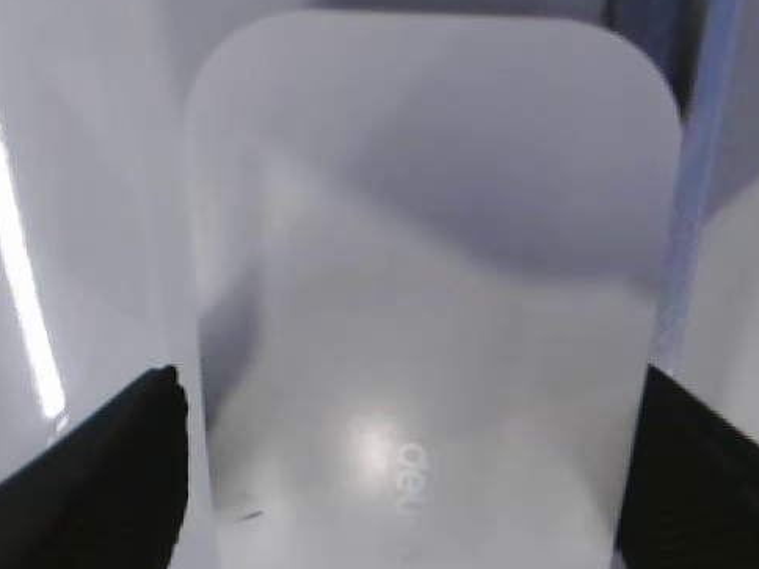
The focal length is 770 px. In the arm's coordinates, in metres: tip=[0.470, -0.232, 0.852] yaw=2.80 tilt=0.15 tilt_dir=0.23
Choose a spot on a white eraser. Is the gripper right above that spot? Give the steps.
White eraser: at (428, 314)
Spot straight below the gripper: (392, 413)
Offset right in the picture ≈ 0.006 m
Offset up in the picture ≈ 0.024 m
Picture right, in the arm's axes = (cos(yaw), sin(yaw)) = (cos(2.80), sin(2.80)) = (-0.942, 0.335)
Picture up, in the arm's axes = (-sin(yaw), cos(yaw)) = (-0.335, -0.942)
Move = offset right × picture right + offset up × picture up = 0.006 × (-0.942, 0.335) + 0.024 × (-0.335, -0.942) = (-0.014, -0.021) m
Goal = tip + move = (0.470, -0.232) + (-0.014, -0.021) = (0.456, -0.253) m
Distance to move = √((-0.014)² + (-0.021)²) = 0.025 m
Lined up (within 0.02 m)? 0.025 ≥ 0.02, so no
